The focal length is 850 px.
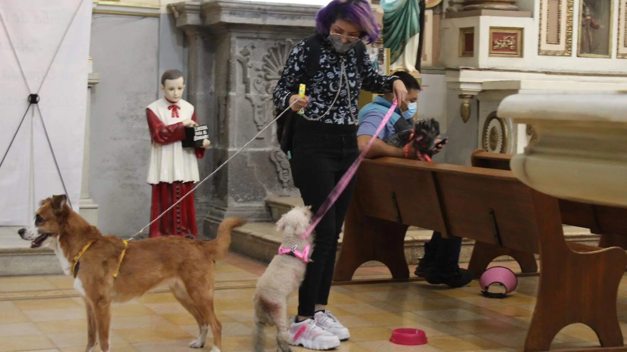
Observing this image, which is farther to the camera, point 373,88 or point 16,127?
point 16,127

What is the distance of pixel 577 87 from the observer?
8.93 m

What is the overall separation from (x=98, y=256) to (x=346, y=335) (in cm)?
134

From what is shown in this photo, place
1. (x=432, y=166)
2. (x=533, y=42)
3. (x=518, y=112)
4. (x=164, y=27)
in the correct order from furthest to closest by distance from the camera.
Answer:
(x=533, y=42) > (x=164, y=27) > (x=432, y=166) > (x=518, y=112)

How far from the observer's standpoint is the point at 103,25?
7855 mm

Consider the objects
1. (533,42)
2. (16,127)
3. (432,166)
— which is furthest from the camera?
(533,42)

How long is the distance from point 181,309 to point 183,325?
1.31 ft

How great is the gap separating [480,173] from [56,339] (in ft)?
8.04

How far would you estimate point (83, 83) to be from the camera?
6.32 meters

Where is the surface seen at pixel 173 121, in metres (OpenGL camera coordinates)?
(-1.06, 0.41, -6.41)

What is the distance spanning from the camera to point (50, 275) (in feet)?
20.6

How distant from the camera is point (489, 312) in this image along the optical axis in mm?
5230

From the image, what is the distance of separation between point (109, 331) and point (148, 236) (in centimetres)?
395

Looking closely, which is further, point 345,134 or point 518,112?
point 345,134

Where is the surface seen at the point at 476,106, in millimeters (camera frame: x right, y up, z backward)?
(1843, 783, -9633)

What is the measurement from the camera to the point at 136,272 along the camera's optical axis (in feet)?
13.1

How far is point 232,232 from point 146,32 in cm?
214

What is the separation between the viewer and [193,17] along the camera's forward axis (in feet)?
25.7

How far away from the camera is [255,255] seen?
7051mm

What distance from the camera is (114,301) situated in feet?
13.1

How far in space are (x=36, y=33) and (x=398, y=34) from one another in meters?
3.71

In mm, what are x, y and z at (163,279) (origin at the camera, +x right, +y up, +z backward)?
(-716, -494, -4055)

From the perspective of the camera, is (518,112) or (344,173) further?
(344,173)
